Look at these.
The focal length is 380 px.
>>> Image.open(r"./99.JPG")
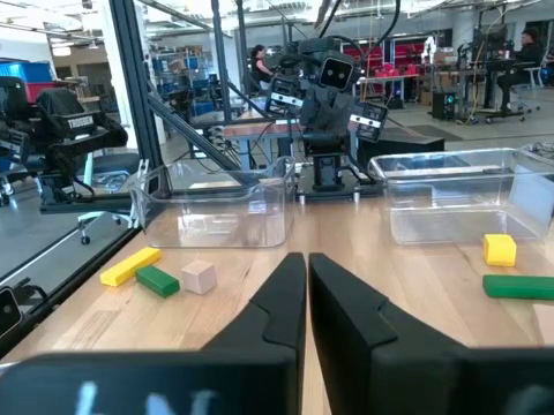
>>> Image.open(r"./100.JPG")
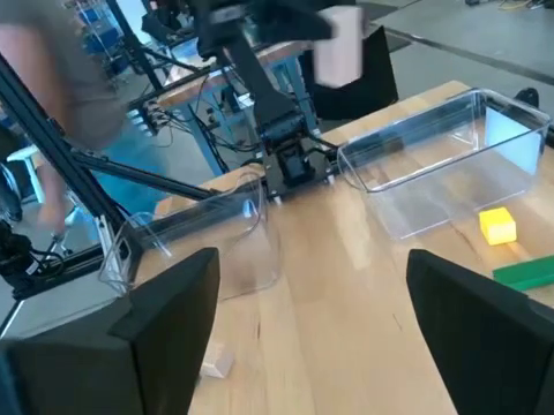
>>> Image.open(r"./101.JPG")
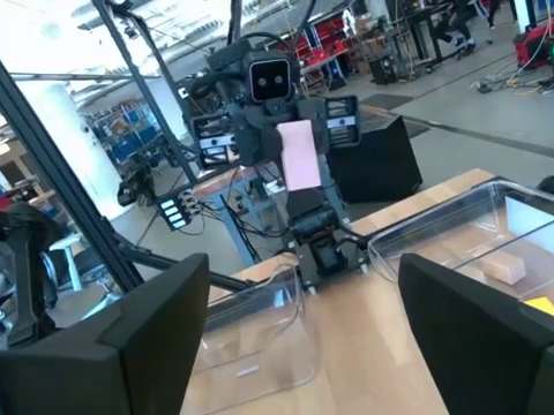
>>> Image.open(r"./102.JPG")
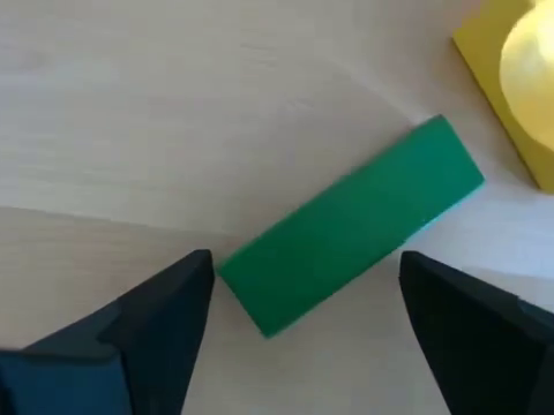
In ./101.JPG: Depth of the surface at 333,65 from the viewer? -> about 5.79 m
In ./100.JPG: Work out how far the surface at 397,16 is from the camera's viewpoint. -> about 4.43 m
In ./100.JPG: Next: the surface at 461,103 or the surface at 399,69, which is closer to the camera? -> the surface at 461,103
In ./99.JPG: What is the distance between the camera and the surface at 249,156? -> about 2.02 m
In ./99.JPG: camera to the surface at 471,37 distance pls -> about 4.93 m
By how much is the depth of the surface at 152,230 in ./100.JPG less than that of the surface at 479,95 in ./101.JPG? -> 3.27 m
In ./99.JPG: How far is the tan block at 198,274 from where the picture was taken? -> about 0.45 m
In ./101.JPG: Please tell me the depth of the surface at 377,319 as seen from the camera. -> about 0.57 m
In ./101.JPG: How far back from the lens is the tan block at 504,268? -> about 0.52 m
